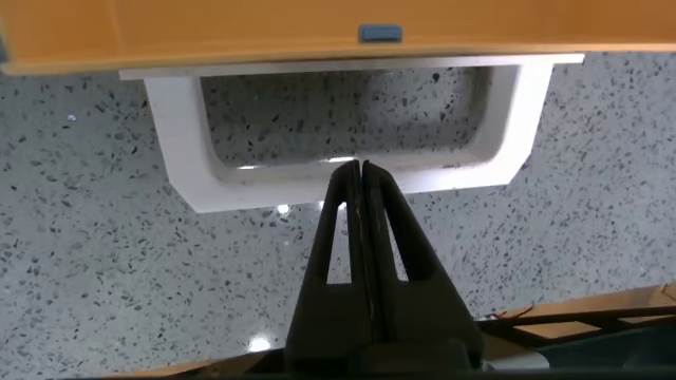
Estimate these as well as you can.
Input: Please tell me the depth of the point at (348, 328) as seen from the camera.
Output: 7.3 cm
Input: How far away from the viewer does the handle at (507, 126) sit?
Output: 13.9 cm
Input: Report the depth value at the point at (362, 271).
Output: 8.7 cm
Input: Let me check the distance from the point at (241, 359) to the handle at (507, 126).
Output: 19.4 cm
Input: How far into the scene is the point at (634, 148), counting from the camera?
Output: 19.6 cm
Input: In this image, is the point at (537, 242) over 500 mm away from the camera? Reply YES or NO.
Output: NO
